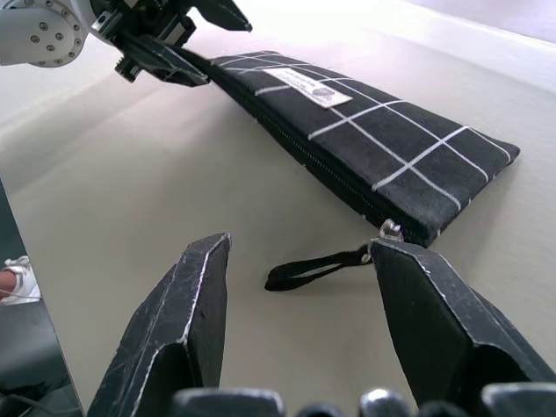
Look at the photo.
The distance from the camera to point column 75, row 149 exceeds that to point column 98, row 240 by 65 millimeters.
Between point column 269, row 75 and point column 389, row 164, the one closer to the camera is point column 389, row 164.
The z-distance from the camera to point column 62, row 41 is 272 millimeters.
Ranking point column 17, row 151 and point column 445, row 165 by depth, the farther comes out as point column 17, row 151.
